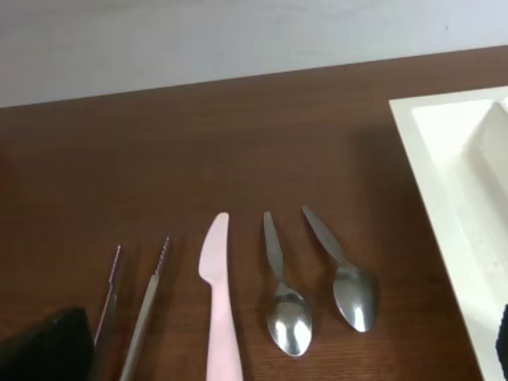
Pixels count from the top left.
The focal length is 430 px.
[request] Rotating the image by a full turn, which half holds the utensil near column 352, row 286, right or left?
[reply] right
[request] For a person standing where the camera is and facing the same way, which hand, right or left, is farther from the utensil near column 352, row 286?
[reply] left
